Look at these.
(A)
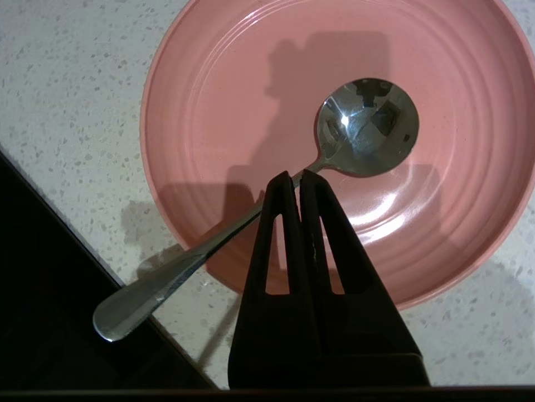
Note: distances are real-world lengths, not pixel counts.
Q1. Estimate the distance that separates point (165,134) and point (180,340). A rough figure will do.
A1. Around 11 cm.

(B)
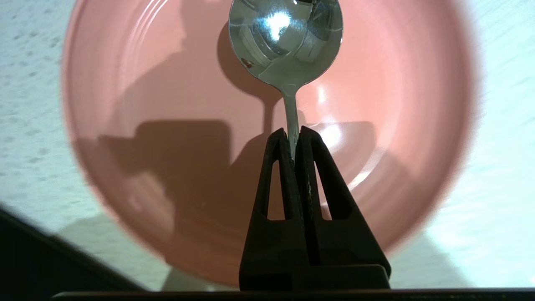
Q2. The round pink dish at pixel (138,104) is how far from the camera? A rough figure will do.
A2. It's 15 cm away.

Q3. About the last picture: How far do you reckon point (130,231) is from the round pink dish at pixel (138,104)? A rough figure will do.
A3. About 7 cm apart.

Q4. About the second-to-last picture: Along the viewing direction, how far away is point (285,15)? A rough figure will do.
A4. I'd say 21 cm.

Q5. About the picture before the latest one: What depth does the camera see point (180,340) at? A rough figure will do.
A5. 20 cm or so.

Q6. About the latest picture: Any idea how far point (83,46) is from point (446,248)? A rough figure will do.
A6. Estimated: 23 cm.

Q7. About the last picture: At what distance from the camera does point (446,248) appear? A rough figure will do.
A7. That's 15 cm.

